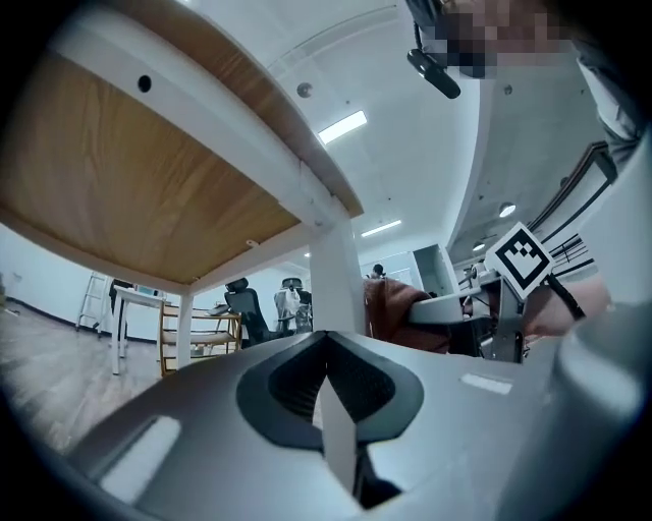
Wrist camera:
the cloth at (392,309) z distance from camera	18.5 centimetres
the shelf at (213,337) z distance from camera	111.9 centimetres
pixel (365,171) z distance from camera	346.7 centimetres
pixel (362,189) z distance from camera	401.0 centimetres
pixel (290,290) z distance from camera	207.0 centimetres
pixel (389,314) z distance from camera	18.6 centimetres
